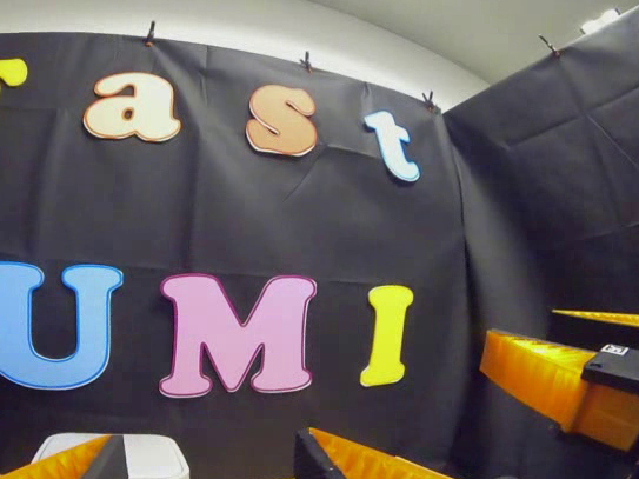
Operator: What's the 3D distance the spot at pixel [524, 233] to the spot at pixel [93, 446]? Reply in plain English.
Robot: Measured in 3D, the distance from the spot at pixel [524, 233] to the spot at pixel [93, 446] is 121.9 centimetres.
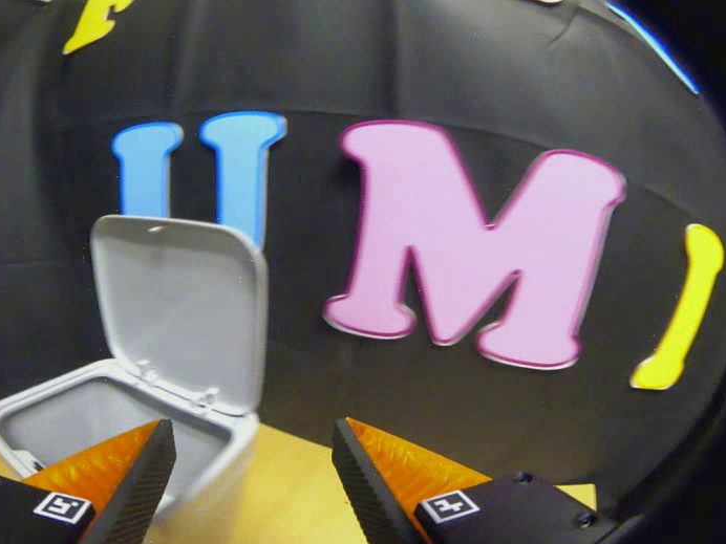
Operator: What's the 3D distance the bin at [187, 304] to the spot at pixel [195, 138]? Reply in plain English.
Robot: Measured in 3D, the distance from the bin at [187, 304] to the spot at pixel [195, 138] is 32.0 centimetres.
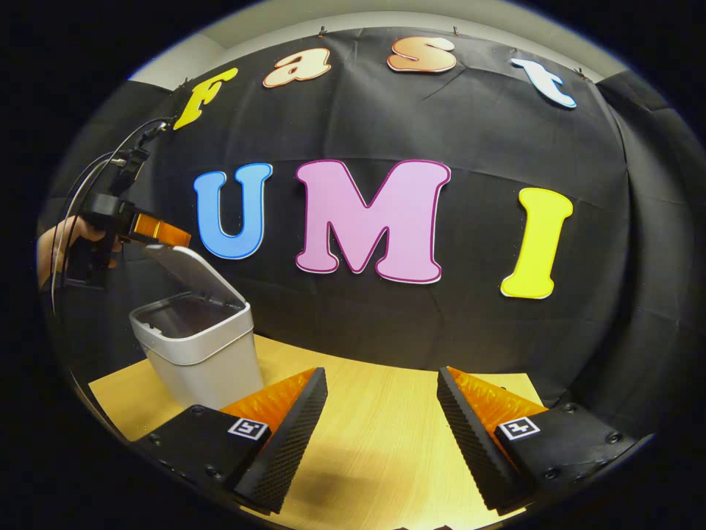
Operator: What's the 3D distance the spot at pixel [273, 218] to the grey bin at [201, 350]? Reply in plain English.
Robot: Measured in 3D, the distance from the spot at pixel [273, 218] to the grey bin at [201, 350] is 40.4 centimetres.
